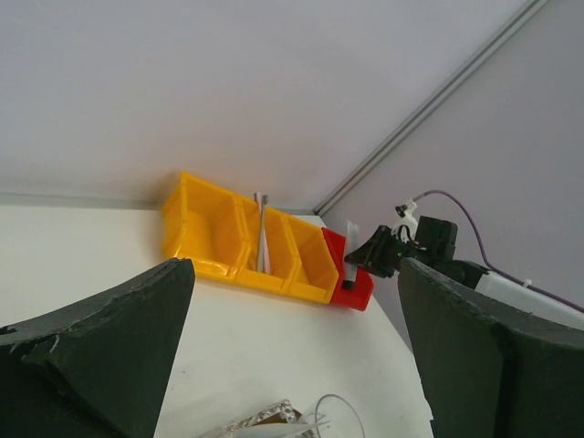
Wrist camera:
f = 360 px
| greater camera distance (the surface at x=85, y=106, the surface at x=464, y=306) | the surface at x=85, y=106 |
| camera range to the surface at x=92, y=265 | 0.50 m |
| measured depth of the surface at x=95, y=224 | 0.55 m |
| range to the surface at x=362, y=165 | 1.03 m |
